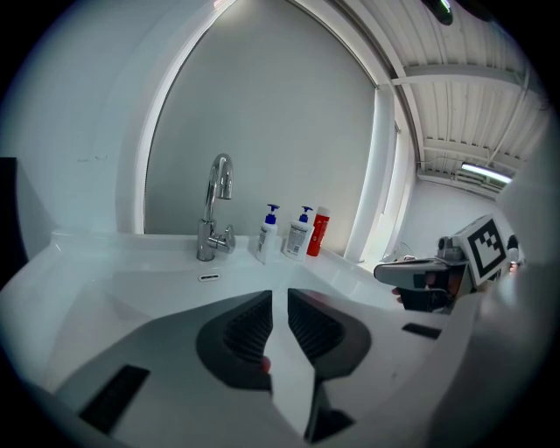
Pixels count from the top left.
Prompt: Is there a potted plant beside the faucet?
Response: No, there is no potted plant beside the faucet.

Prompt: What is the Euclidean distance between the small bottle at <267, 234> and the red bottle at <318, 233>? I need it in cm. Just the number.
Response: 25.6

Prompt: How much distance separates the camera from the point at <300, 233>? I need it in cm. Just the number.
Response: 46.2

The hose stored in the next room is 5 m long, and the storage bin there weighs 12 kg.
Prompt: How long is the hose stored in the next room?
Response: 5 m long

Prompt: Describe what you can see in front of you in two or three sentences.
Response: A white sink with a shiny chrome faucet is ahead, with two white blue-topped pump bottles and a red container standing to the right of the faucet. Behind them is a large grey panel in a pale frame, and my dark gripper fingers are in the foreground. On the right there is another device with a black-and-white square marker, under a white ribbed ceiling with a lit lamp.

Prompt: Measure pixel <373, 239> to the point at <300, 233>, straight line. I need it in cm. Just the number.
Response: 122.8

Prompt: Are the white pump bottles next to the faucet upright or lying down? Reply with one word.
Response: Upright

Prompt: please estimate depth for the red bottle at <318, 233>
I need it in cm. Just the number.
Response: 53.2

